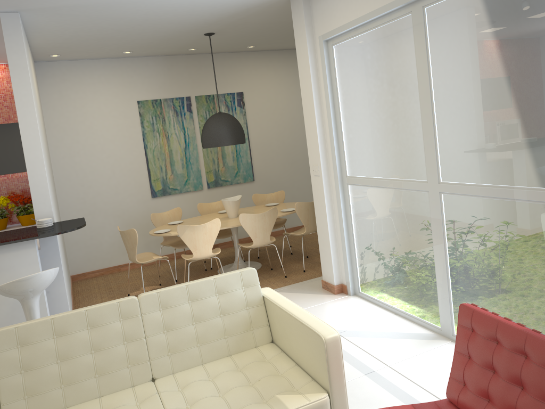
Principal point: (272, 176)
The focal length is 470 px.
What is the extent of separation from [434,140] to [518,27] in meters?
1.02

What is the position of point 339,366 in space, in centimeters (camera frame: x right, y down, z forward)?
(35, 99, 245)

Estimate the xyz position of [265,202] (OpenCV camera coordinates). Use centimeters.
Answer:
(-10, 39, 730)

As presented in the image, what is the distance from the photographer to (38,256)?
3.99m

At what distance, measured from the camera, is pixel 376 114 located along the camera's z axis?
13.8ft

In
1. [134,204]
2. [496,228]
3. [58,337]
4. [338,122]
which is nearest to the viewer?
[58,337]

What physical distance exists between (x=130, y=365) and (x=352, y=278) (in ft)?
9.05

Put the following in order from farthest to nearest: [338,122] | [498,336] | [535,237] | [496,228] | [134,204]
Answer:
1. [134,204]
2. [338,122]
3. [496,228]
4. [535,237]
5. [498,336]

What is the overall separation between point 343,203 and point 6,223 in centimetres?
442

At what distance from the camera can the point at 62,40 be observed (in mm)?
5622

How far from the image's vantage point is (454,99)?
3363mm

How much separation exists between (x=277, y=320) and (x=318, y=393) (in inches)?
24.0

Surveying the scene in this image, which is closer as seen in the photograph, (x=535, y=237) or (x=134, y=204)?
(x=535, y=237)

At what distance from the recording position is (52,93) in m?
6.71

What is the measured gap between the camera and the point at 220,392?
2600mm

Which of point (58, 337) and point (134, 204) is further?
point (134, 204)

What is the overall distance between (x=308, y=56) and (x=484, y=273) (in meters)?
2.68

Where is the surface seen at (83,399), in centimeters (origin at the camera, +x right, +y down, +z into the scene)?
(-106, 124, 263)

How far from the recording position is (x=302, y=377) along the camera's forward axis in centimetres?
263

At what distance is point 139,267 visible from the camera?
727cm

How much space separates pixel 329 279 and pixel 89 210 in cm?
384

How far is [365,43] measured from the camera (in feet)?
13.8

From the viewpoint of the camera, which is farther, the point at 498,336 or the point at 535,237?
the point at 535,237
